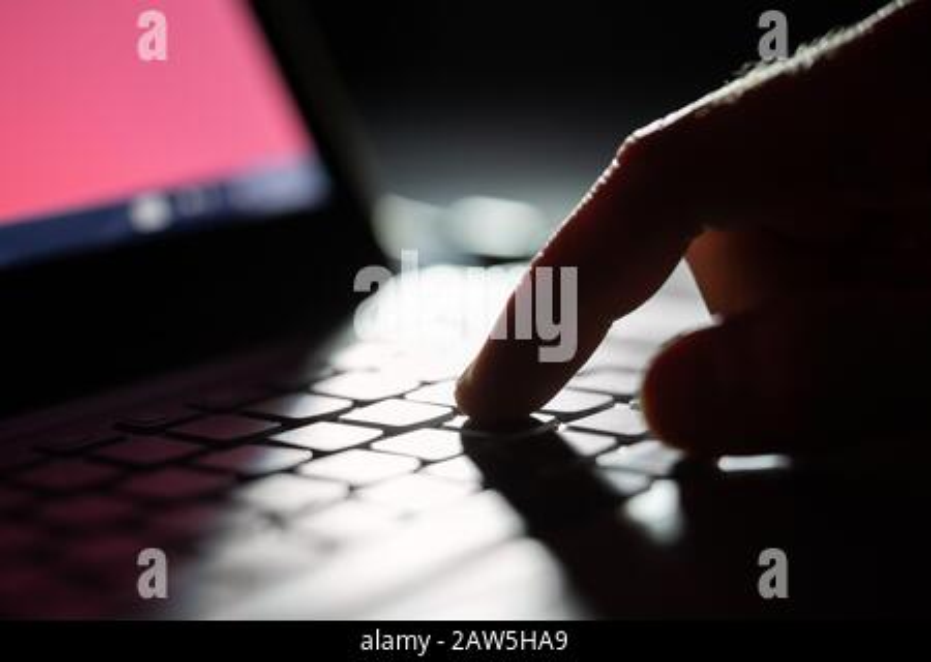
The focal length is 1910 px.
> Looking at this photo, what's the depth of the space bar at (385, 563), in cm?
29.3
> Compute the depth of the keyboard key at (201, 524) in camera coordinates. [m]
0.311
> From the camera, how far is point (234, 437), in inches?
14.3
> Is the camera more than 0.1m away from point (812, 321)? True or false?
true
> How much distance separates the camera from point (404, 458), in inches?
13.6
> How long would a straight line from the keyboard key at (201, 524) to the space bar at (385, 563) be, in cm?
3.6
